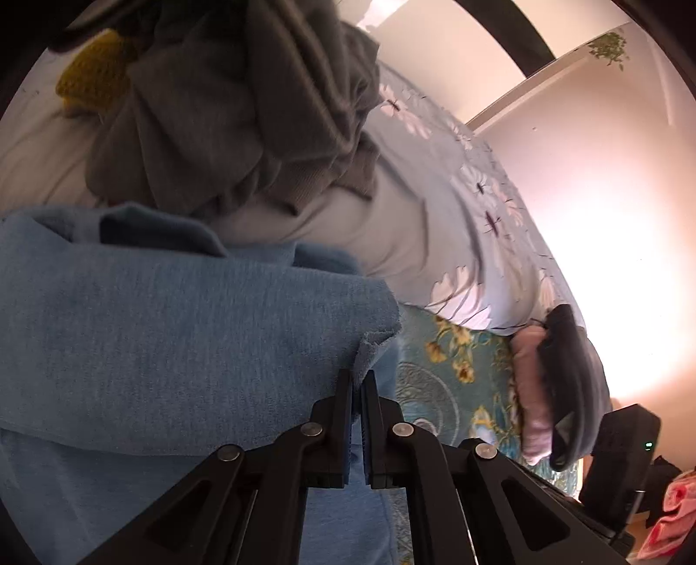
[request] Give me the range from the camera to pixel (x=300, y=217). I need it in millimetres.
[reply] 199 millimetres
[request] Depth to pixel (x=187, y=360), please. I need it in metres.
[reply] 0.104 metres
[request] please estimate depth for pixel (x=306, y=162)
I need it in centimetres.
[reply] 15.4 centimetres
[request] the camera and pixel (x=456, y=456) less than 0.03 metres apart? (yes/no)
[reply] No
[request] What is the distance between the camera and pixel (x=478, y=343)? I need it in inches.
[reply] 13.9 inches
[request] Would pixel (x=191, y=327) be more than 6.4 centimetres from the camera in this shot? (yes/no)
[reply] Yes
